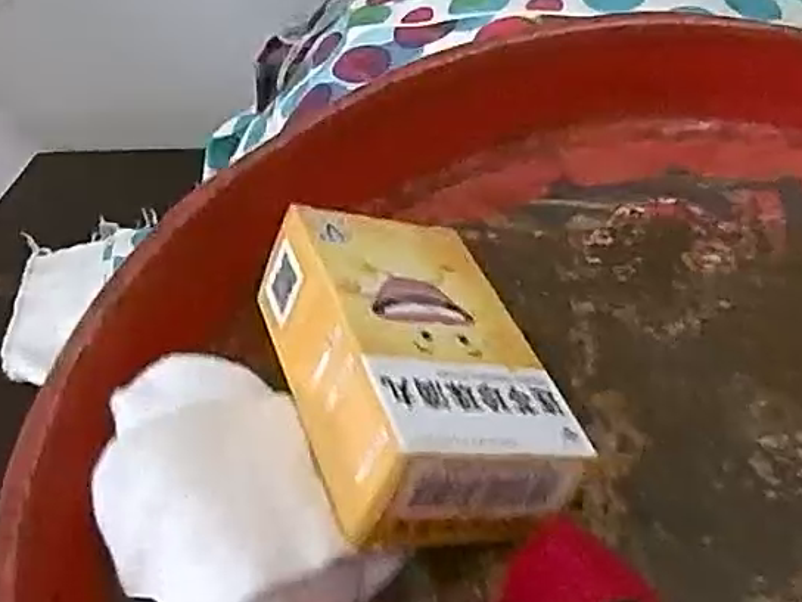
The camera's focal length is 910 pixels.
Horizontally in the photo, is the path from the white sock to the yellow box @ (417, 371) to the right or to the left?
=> right
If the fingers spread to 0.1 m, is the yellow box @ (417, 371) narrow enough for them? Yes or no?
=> yes
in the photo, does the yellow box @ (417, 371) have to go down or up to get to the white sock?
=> down
